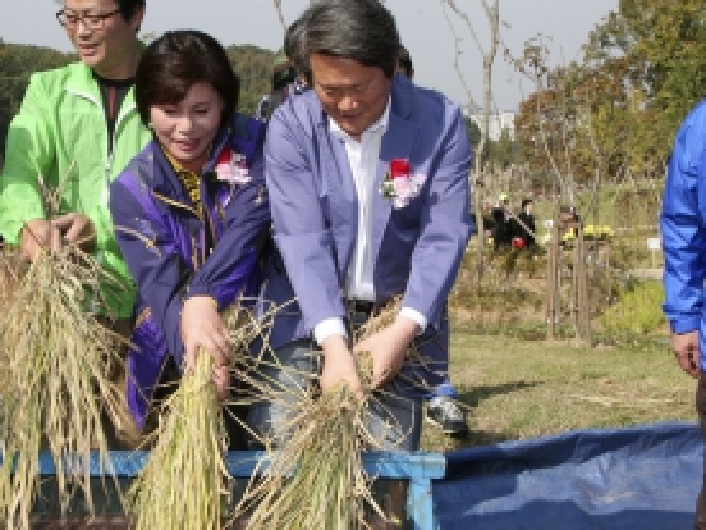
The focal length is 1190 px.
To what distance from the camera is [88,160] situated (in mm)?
3727

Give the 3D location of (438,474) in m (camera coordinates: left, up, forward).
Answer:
(-0.19, -0.47, 2.65)

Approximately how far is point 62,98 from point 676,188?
6.20 ft

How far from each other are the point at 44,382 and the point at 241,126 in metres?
1.04

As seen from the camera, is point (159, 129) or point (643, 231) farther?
point (643, 231)

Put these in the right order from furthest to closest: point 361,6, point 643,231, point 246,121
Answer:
point 643,231, point 246,121, point 361,6

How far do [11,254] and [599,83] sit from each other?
10.5 metres

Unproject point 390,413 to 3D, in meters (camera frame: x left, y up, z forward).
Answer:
(-0.09, -0.36, 2.93)

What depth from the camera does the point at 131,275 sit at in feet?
11.2

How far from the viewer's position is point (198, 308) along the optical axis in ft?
9.67

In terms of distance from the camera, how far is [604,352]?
919cm

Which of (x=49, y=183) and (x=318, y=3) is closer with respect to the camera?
(x=318, y=3)

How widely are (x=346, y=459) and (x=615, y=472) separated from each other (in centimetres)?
304

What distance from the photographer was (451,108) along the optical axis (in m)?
3.24

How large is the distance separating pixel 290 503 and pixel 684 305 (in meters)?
1.68

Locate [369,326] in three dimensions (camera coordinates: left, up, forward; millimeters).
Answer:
(-41, -158, 3066)

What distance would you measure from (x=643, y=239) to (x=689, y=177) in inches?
602

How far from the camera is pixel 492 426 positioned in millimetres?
5999

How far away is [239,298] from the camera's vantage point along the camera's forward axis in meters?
3.10

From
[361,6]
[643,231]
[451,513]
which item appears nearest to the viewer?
[361,6]

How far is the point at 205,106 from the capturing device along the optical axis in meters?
3.22

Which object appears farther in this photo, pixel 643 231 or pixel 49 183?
pixel 643 231

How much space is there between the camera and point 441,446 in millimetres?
5711
